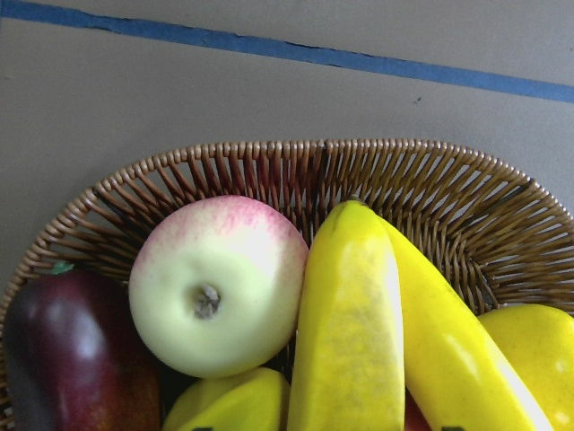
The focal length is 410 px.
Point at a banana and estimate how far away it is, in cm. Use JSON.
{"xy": [347, 385], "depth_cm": 13.0}
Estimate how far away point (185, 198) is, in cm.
21.3
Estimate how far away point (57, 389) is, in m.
0.158
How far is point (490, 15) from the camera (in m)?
0.247
